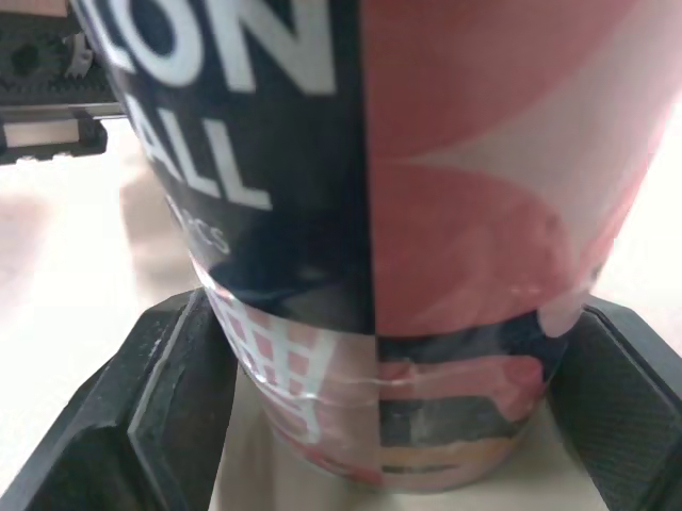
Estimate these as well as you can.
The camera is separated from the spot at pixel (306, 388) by 0.060 m.
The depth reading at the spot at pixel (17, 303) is 0.125 m.
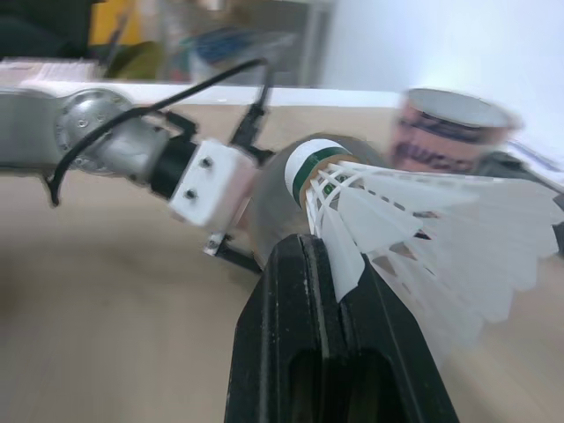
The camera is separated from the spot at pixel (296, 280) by 0.067 m.
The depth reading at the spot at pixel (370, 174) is 0.099 m.
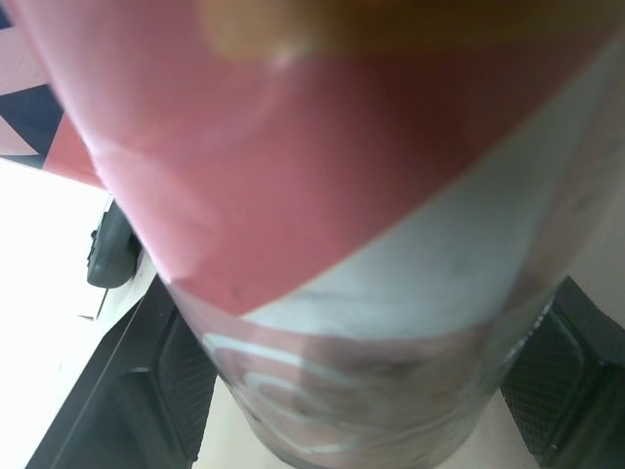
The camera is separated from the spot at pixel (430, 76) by 0.038 m.
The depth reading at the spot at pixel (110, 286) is 0.358 m.
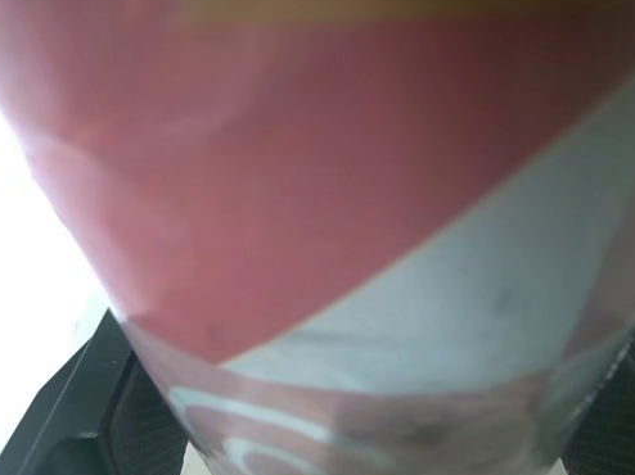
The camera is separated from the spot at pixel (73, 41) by 0.040 m.
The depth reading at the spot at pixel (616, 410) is 0.064 m.
